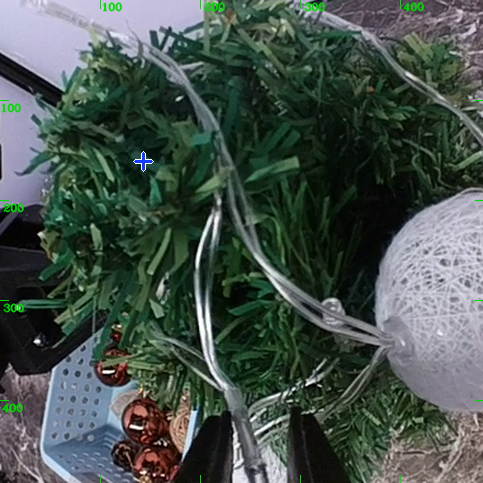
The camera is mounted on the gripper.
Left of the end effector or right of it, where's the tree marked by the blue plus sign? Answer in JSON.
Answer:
{"value": "left"}
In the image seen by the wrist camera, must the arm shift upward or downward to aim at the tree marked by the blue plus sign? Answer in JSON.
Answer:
{"value": "up"}
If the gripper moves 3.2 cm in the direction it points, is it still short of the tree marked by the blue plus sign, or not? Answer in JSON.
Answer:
{"value": false}
